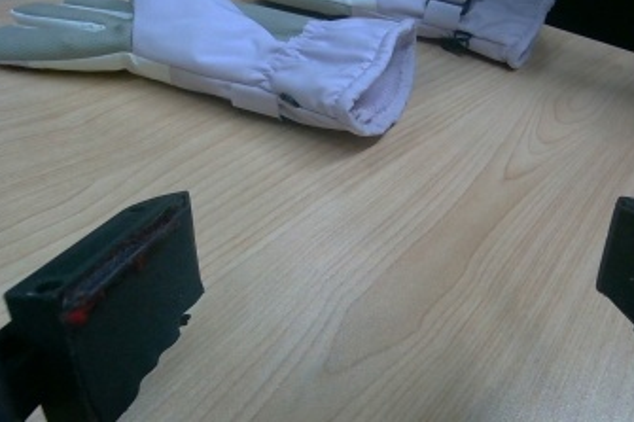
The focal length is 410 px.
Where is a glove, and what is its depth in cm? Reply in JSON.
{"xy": [313, 72], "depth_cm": 19.5}
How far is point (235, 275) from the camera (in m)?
0.146
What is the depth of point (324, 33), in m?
0.214
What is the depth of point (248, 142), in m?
0.206
